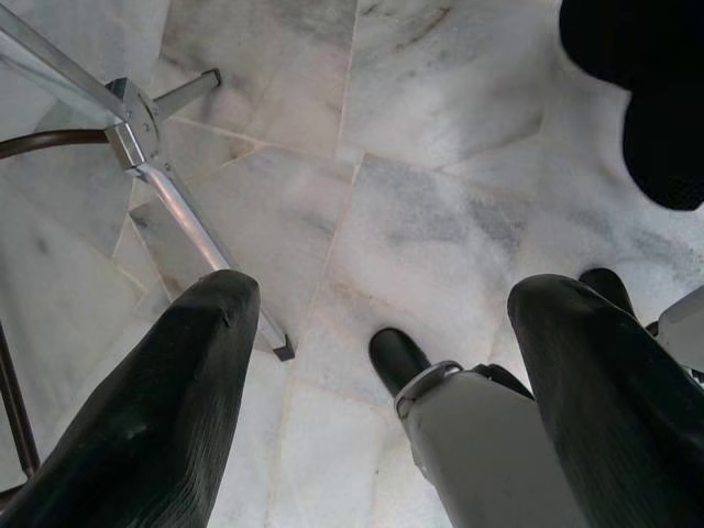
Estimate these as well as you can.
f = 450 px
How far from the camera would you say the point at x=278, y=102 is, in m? 0.694 metres
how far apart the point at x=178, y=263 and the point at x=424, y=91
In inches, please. 18.0 inches
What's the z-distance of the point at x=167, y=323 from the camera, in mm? 71 millimetres
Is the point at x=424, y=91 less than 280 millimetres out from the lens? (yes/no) no
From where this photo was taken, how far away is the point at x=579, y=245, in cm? 64.4 centimetres
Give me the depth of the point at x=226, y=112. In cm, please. 69.7 centimetres
